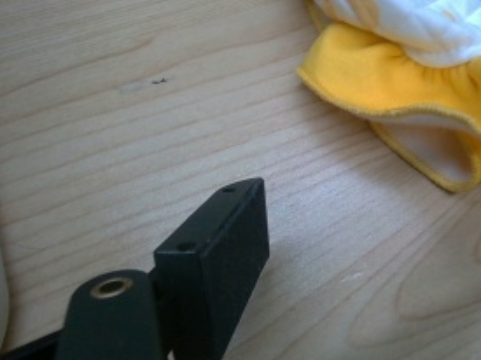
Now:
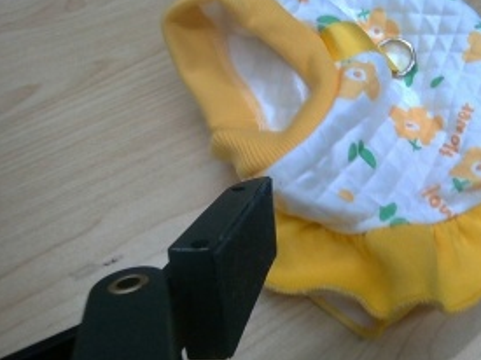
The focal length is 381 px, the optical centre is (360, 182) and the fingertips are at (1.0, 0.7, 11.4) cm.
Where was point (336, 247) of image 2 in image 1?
[426, 83]
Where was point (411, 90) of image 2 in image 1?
out of view
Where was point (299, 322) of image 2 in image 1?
[374, 168]
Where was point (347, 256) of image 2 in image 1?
[439, 92]
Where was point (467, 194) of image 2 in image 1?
out of view
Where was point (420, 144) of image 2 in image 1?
out of view
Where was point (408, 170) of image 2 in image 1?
out of view
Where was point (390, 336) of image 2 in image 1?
out of view
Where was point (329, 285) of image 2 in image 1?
[428, 105]
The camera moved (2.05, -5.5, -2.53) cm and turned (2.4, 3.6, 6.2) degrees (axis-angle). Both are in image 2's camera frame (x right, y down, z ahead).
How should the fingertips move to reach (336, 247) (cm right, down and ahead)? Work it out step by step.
Same point in image 1: (426, 83)
Lens distortion: small
Corrected for the turn = (426, 83) rotated by (-2.4, -3.6, -6.2) degrees = (391, 95)
Shift in y = 95 - 247 = -152 px
Pixels from centre = 95 - 182 = -87 px
Depth = (focal length * move down - pixels from centre * move ahead) / shift = (381 * (-5.5) - (-87) * (-2.53)) / (-152) = (-2095.5 - 220.11) / (-152) = -2315.61 / (-152) = 15.2 cm
Right of the camera = (x - centre x) * depth / focal length = (336 - 360) * 15.2 / 381 = -1.0 cm
Down from the camera = (y - centre y) * depth / focal length = (247 - 182) * 15.2 / 381 = 2.6 cm
Offset = (right, down, depth) - fingertips = (-1.0, 2.6, 15.2) - (1.0, 0.7, 11.4) = (-2.0, 1.9, 3.8) cm
Between the fingers? no
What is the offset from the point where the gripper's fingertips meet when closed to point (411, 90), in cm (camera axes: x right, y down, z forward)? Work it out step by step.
Same point in image 1: out of view, so can't triangulate
Depth by eye ~ 20.9 cm
Right of the camera = (x - centre x) * depth / focal length = (411 - 360) * 20.9 / 381 = 2.8 cm
Down from the camera = (y - centre y) * depth / focal length = (90 - 182) * 20.9 / 381 = -5.0 cm
Offset = (right, down, depth) - fingertips = (2.8, -5.0, 20.9) - (1.0, 0.7, 11.4) = (1.8, -5.7, 9.5) cm
Between the fingers? no
